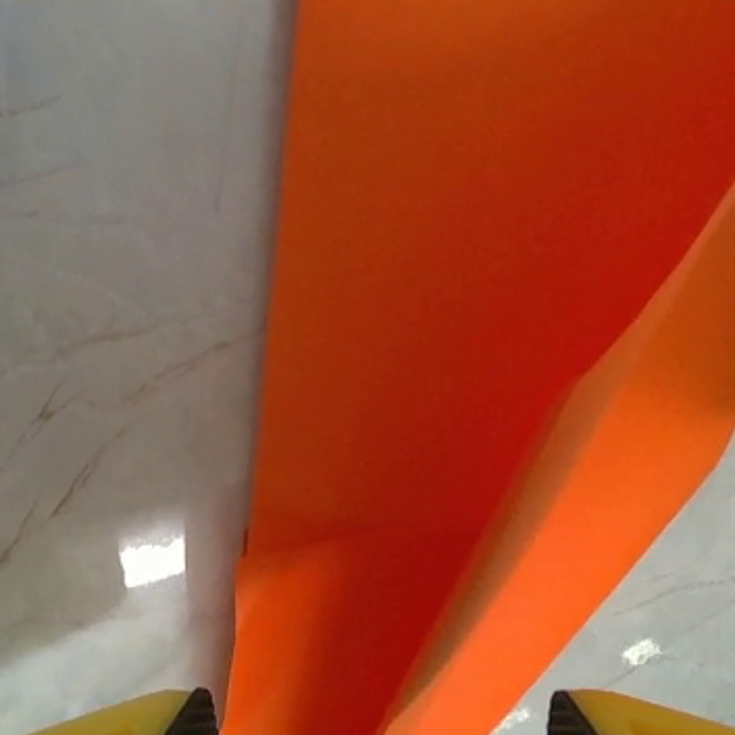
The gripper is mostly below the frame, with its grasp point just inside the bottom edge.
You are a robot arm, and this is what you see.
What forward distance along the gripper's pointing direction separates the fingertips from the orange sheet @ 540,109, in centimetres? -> About 5.6 centimetres along the axis.
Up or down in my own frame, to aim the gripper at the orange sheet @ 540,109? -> Move the gripper up.
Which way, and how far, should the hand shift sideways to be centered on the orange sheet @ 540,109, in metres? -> It's 0.023 metres to the right.
